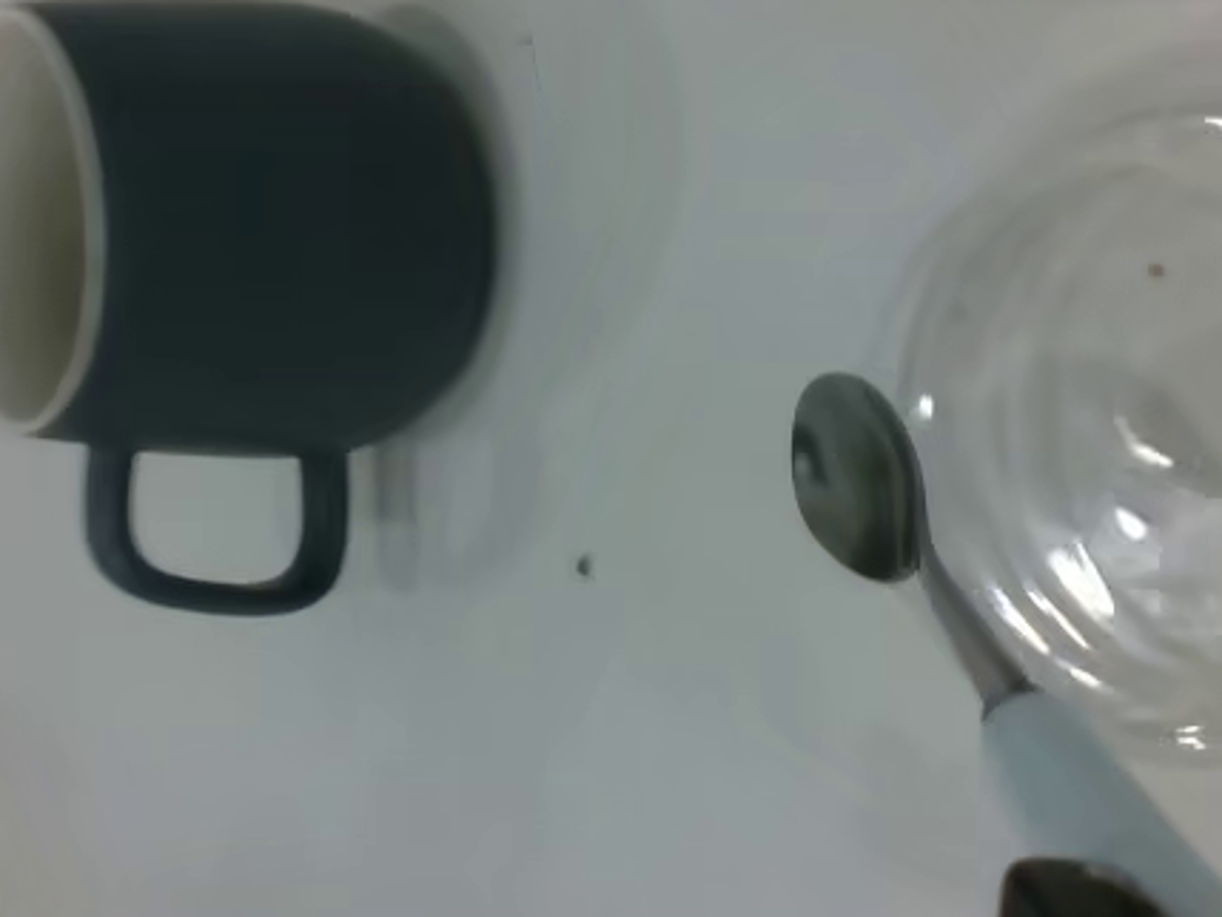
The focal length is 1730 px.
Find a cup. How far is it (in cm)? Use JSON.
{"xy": [220, 206], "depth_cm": 30.3}
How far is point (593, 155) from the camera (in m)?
0.323
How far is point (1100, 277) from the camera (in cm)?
24.4
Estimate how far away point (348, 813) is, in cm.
40.8
